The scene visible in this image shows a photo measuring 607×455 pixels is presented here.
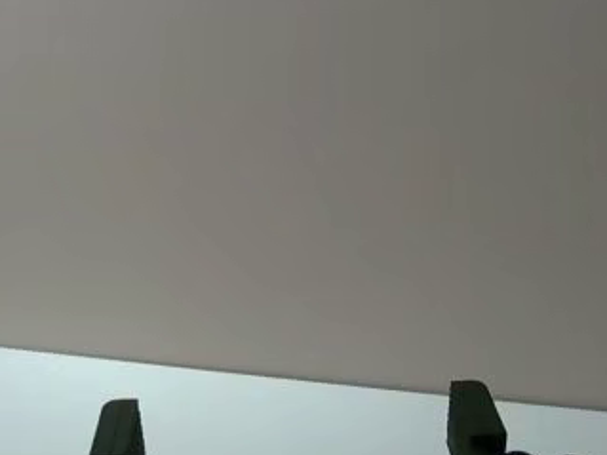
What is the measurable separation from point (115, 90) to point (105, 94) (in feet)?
0.03

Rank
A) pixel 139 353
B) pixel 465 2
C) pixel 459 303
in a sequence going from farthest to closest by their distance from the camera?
pixel 139 353, pixel 459 303, pixel 465 2

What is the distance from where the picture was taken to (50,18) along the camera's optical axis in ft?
1.72

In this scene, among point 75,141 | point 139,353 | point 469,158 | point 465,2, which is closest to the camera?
point 465,2

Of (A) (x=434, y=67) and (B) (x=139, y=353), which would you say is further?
(B) (x=139, y=353)

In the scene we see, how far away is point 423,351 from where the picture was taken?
535 millimetres

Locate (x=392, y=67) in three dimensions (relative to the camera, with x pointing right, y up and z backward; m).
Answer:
(0.052, 0.094, -0.439)

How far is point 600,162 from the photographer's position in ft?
1.37

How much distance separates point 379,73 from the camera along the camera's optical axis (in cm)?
44.4

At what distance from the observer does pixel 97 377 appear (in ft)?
2.16

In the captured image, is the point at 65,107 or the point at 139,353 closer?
the point at 65,107

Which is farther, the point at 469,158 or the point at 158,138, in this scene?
the point at 158,138

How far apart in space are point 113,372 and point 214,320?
0.12 meters

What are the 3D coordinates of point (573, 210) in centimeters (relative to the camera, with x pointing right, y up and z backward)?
(15.6, 1.0, -43.8)

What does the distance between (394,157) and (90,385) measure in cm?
35.0

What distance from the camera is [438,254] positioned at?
491mm

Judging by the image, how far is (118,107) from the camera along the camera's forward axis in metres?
0.54

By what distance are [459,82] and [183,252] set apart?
262mm

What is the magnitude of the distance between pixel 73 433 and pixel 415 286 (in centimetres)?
29.9

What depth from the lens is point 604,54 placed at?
0.39 meters

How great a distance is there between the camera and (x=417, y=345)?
535 mm

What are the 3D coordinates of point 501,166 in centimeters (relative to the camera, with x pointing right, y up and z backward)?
(11.6, 3.6, -44.2)

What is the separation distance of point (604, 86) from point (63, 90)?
0.37 metres
